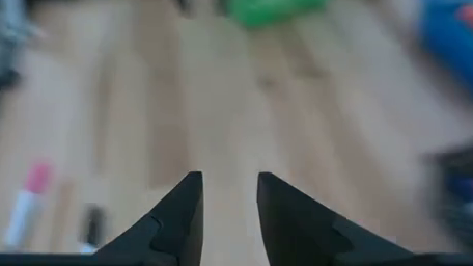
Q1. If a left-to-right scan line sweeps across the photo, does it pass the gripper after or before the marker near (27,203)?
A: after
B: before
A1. A

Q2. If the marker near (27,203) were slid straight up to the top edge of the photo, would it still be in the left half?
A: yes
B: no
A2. A

